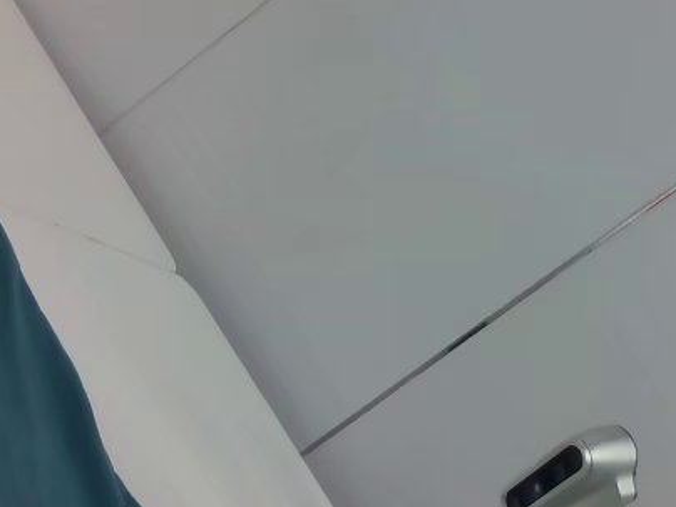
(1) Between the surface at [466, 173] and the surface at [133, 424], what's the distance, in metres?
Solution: 0.425 m.
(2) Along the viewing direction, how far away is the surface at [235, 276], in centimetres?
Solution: 97.3 cm.
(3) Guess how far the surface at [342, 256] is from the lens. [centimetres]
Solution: 94.9 cm.
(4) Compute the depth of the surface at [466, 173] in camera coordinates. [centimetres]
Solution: 92.8 cm.
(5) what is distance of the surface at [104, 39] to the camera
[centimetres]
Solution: 105.1 cm.
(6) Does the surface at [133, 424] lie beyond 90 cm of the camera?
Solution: No.
